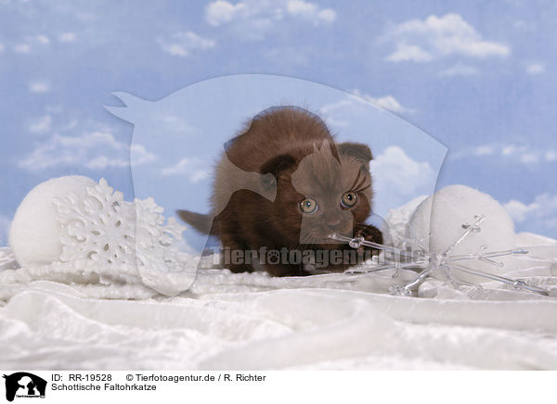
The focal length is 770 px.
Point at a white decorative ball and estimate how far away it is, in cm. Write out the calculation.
Pixel: (456, 220)
Endpoints: (418, 207), (514, 258)
Span in pixels = √((514 − 418)² + (258 − 207)²) = 109 px
Real span ≈ 9.3 cm
Distance = focal length × real span ÷ span in pixels = 770 × 9.3 ÷ 109 = 65.7 cm
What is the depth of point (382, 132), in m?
0.668
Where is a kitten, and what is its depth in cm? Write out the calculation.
Pixel: (289, 195)
Endpoints: (192, 225), (369, 170)
Span in pixels = √((369 − 192)² + (225 − 170)²) = 185 px
Real span ≈ 15.4 cm
Distance = focal length × real span ÷ span in pixels = 770 × 15.4 ÷ 185 = 64.1 cm
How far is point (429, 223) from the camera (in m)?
0.656
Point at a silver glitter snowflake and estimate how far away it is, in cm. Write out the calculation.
Pixel: (435, 261)
Endpoints: (330, 237), (547, 291)
Span in pixels = √((547 − 330)² + (291 − 237)²) = 224 px
Real span ≈ 18.9 cm
Distance = focal length × real span ÷ span in pixels = 770 × 18.9 ÷ 224 = 65.0 cm
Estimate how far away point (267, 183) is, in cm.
63.2
